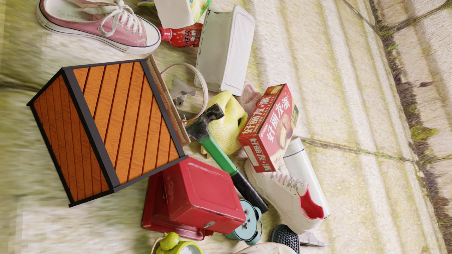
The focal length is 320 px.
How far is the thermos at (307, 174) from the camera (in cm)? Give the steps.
Opposite edges: (291, 139), (325, 217)
Physical size across the line of sight ≈ 23.5 cm
Size in pixels = √((325 − 291)² + (217 − 139)²) = 85 px
Distance from the camera = focal length × physical size ÷ size in pixels = 320 × 23.5 ÷ 85 = 88.5 cm
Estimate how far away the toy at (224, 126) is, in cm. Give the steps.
Opposite edges: (227, 90), (227, 155)
Physical size across the line of sight ≈ 14.9 cm
Size in pixels = 155 − 90 = 65 px
Distance from the camera = focal length × physical size ÷ size in pixels = 320 × 14.9 ÷ 65 = 73.4 cm
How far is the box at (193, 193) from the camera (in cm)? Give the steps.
Opposite edges: (142, 218), (245, 218)
Physical size across the line of sight ≈ 19.6 cm
Size in pixels = 245 − 142 = 103 px
Distance from the camera = focal length × physical size ÷ size in pixels = 320 × 19.6 ÷ 103 = 60.9 cm
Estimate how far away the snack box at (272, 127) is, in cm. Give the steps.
Opposite edges: (287, 85), (252, 166)
Physical size across the line of sight ≈ 22.3 cm
Size in pixels = √((287 − 252)² + (166 − 85)²) = 88 px
Distance from the camera = focal length × physical size ÷ size in pixels = 320 × 22.3 ÷ 88 = 81.1 cm
